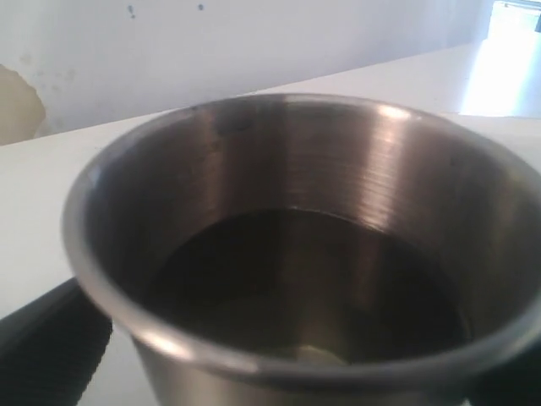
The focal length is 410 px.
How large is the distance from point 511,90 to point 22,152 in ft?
1.692

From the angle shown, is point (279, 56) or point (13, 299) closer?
point (13, 299)

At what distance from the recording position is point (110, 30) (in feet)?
1.296

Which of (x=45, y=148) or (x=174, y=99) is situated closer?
(x=45, y=148)

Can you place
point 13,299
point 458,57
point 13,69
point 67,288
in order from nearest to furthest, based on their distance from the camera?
point 67,288, point 13,299, point 13,69, point 458,57

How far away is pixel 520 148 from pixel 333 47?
27.4 cm

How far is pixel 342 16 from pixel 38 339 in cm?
53.0

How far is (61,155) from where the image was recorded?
0.375 m

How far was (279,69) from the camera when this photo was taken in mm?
520

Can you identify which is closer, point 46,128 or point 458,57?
point 46,128

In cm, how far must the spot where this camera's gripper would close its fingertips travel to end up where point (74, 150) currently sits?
32.4

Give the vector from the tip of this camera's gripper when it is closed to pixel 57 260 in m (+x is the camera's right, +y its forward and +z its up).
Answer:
(-0.131, 0.138, -0.014)

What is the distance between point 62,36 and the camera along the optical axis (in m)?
0.376

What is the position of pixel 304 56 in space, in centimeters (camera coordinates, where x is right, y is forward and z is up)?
(4.5, 53.0, 16.3)

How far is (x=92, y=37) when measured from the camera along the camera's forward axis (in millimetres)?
390

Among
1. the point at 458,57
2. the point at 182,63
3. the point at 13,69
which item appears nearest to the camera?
the point at 13,69

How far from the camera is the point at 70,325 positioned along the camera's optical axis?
0.320 feet

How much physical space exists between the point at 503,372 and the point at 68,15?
0.408m

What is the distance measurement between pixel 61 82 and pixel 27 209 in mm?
145

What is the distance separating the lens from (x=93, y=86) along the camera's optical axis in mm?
411

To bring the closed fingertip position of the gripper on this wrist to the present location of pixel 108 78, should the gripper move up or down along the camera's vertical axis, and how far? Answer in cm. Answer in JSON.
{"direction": "up", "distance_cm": 13.7}

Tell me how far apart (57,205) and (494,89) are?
0.469 metres

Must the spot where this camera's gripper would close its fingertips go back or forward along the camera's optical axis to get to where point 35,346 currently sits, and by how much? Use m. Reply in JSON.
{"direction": "back", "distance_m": 0.035}

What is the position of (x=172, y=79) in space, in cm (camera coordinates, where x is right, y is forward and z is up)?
(-10.4, 45.2, 11.4)

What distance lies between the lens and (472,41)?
27.24 inches

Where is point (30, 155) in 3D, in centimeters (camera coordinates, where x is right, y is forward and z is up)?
(-21.3, 37.6, 2.6)

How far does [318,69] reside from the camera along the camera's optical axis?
1.810ft
